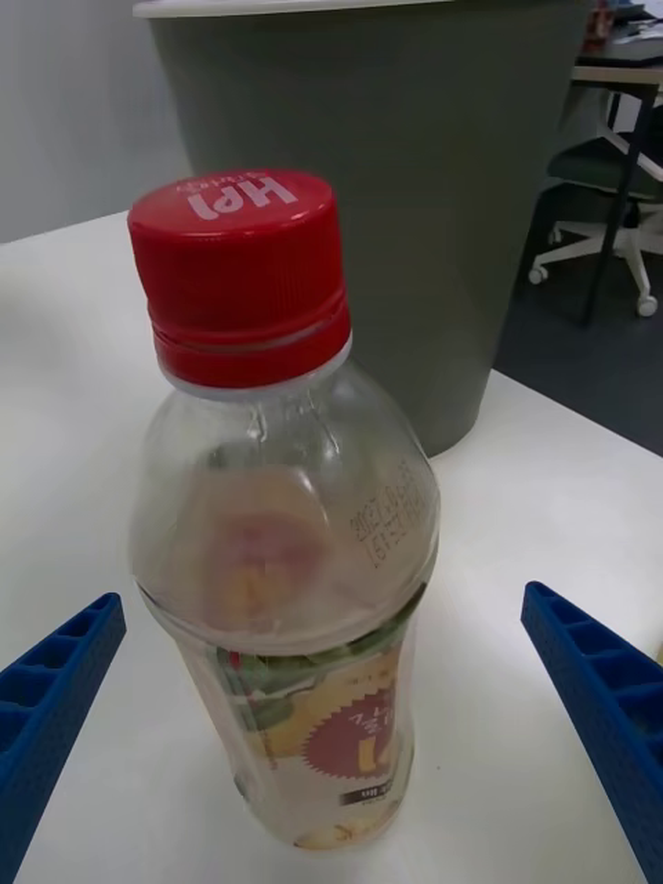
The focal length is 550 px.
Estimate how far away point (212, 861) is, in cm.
19.1
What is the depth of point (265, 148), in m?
0.22
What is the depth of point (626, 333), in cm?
182.3
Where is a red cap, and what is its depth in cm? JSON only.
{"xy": [235, 281], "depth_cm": 7.1}
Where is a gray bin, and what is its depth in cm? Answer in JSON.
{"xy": [435, 152], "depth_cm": 20.7}
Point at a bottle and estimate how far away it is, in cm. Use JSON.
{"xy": [286, 529], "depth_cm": 9.2}
